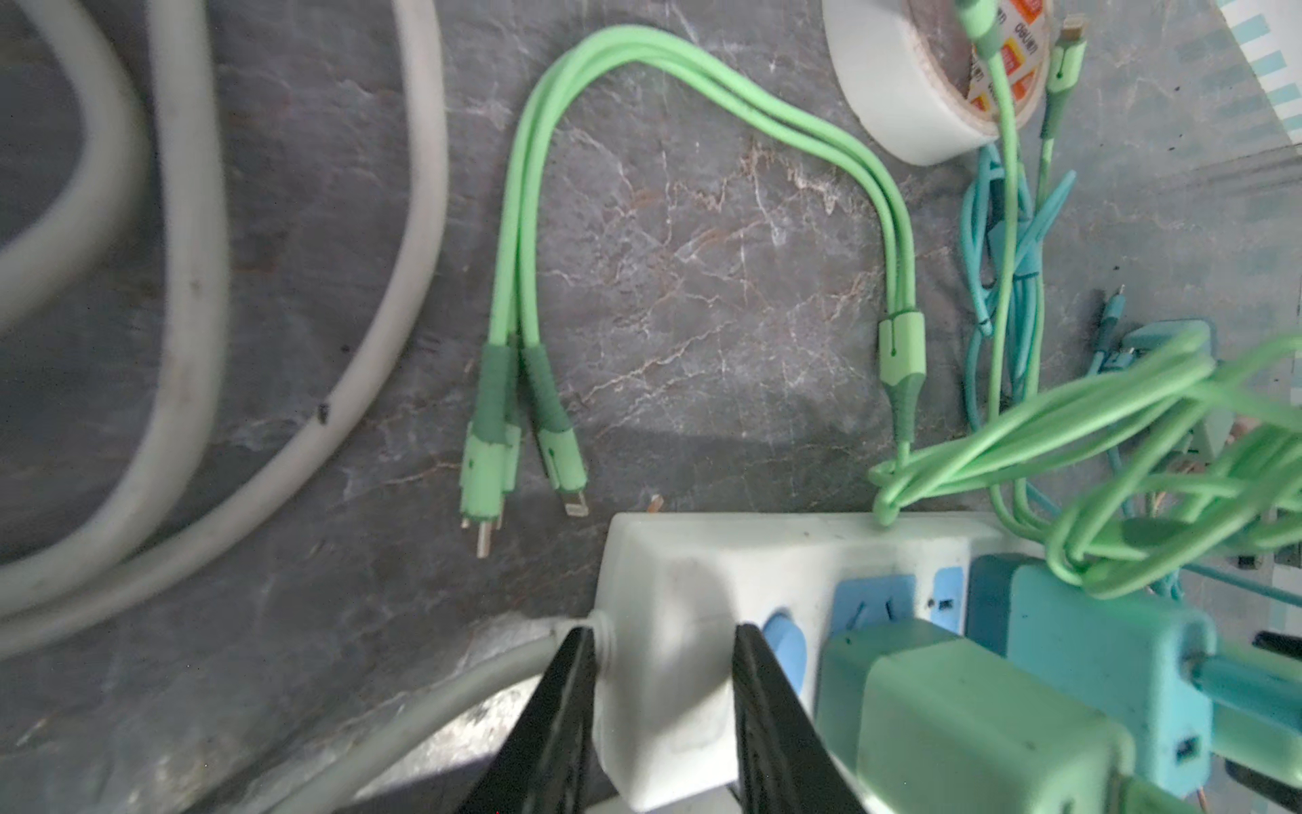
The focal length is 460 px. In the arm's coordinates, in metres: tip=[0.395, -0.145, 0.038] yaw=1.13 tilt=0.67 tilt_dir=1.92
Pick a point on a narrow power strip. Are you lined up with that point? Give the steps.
Narrow power strip: at (676, 557)
Where the gripper would land if lowered straight down: (657, 652)
Error right in the image ≈ 0.002 m
Error up in the image ≈ 0.019 m
Image right, in the arm's axes = (cos(yaw), sin(yaw)) = (cos(1.13), sin(1.13)) = (0.427, 0.904)
Image up, in the arm's axes = (-sin(yaw), cos(yaw)) = (-0.904, 0.427)
Move = error right · image right + error up · image up = 0.002 · (0.427, 0.904) + 0.019 · (-0.904, 0.427) = (-0.016, 0.010) m
Goal = tip + move = (0.395, -0.145) + (-0.016, 0.010) = (0.379, -0.135) m
Length of the move = √((-0.016)² + 0.010²) = 0.019 m
Lined up (within 0.02 m)? 0.019 < 0.02, so yes
